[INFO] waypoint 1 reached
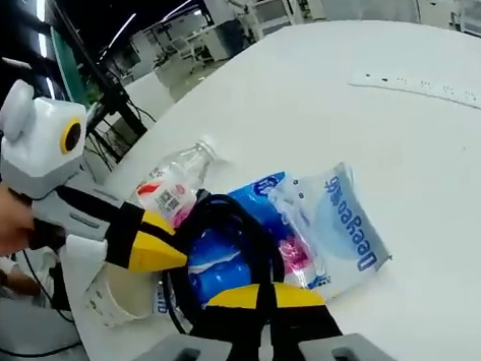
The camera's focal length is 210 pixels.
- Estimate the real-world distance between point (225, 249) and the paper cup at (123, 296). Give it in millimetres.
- 109 mm
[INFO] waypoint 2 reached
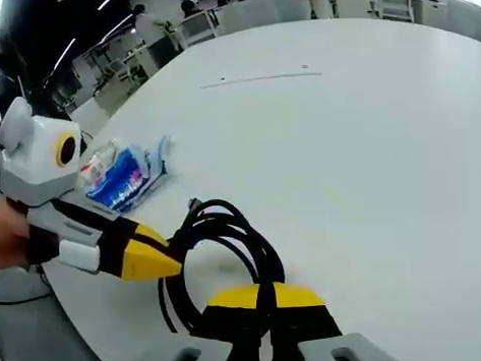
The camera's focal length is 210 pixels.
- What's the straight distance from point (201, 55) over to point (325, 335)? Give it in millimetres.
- 928 mm
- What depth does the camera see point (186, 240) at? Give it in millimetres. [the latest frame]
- 179 mm
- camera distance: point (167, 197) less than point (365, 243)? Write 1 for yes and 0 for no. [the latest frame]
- 0
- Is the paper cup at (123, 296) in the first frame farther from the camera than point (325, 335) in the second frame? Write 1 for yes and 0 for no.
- 1
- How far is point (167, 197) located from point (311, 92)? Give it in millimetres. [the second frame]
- 282 mm
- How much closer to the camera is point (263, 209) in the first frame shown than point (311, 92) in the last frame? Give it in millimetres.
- 155 mm
